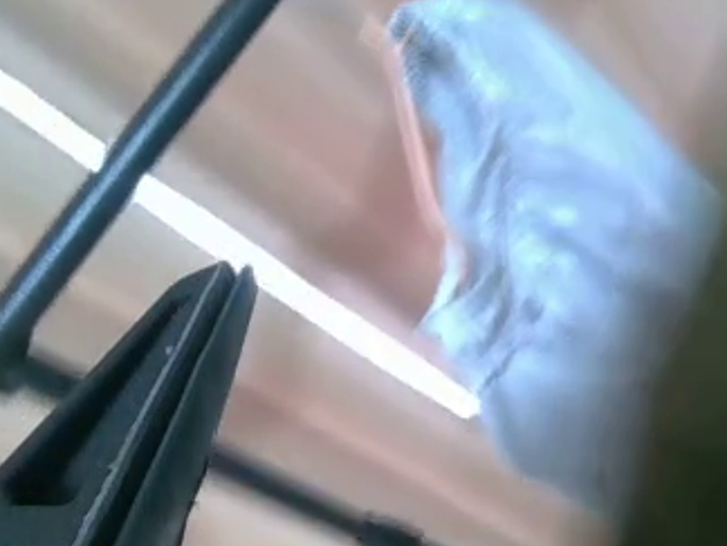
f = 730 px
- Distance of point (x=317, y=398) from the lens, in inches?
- about 28.0 inches
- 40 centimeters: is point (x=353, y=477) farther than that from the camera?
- yep
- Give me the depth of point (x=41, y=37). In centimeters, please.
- about 53.2 centimeters
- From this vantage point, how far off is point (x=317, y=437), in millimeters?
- about 718 millimeters
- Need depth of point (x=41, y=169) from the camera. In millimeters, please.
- about 556 millimeters
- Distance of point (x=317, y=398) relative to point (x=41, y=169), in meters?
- about 0.310 meters
